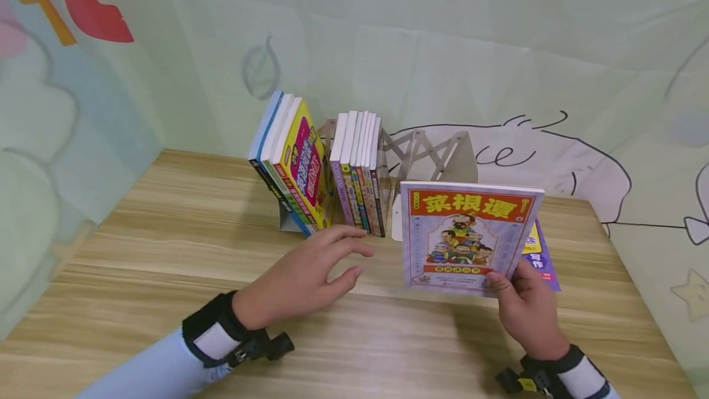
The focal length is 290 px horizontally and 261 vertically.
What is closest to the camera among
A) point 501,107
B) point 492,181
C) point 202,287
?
point 202,287

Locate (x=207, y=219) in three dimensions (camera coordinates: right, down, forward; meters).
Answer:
(-0.272, 0.041, 0.549)

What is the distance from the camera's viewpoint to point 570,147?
0.566 meters

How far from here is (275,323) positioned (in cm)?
45.2

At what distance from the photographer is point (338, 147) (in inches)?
16.76

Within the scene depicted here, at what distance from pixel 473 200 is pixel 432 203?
45 millimetres

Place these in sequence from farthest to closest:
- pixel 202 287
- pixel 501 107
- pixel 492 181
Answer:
pixel 492 181
pixel 501 107
pixel 202 287

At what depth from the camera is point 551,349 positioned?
1.115ft

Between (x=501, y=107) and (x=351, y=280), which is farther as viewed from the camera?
(x=501, y=107)

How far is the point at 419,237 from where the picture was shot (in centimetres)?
37.8

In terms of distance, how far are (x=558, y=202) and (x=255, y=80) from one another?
700 millimetres

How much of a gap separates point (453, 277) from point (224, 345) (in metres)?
0.299

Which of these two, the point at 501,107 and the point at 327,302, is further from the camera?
the point at 501,107

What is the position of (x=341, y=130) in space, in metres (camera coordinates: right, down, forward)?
(-0.020, -0.120, 0.452)

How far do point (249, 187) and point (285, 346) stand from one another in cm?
36.8

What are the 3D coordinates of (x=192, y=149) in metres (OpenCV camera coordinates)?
(-0.348, -0.118, 0.631)

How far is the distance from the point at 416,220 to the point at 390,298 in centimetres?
20.5

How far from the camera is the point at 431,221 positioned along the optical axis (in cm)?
35.7

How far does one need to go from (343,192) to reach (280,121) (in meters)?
0.150

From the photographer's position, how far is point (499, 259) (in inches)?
14.86

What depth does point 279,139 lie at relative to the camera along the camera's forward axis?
395 millimetres

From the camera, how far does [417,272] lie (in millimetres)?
421

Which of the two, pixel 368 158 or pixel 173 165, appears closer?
pixel 368 158
